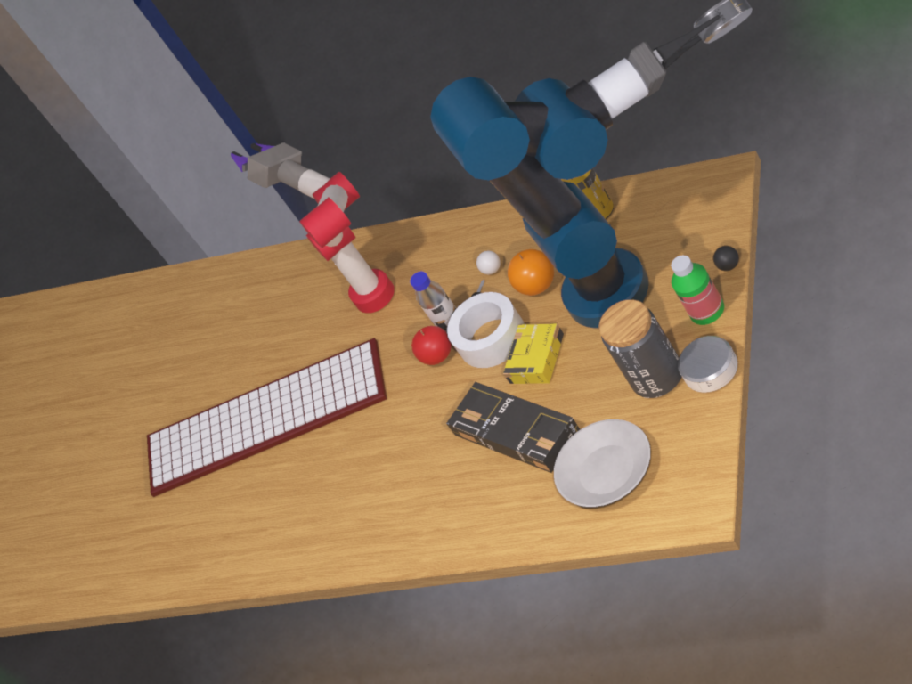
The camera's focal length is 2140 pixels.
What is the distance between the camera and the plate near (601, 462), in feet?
10.5 ft

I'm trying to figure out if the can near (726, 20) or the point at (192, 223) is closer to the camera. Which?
the can near (726, 20)

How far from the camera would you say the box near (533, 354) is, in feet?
11.0 ft

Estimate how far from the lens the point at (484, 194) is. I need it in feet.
15.5 ft

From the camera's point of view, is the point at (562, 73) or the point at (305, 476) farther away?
the point at (562, 73)

